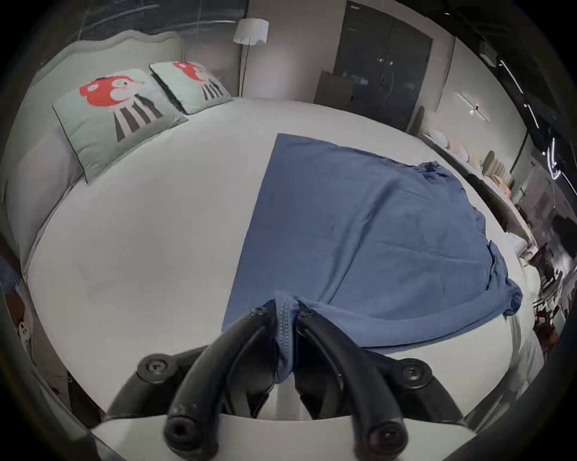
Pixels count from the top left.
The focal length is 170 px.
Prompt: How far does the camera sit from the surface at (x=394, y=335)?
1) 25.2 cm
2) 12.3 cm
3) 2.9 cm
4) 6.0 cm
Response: 2

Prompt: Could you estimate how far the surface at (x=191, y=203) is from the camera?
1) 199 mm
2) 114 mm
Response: 1

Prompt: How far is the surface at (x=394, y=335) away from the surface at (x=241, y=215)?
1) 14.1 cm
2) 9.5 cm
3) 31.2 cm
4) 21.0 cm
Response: 4

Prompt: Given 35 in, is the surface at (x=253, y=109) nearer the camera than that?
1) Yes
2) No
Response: 1

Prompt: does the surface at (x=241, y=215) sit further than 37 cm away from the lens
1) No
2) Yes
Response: 1

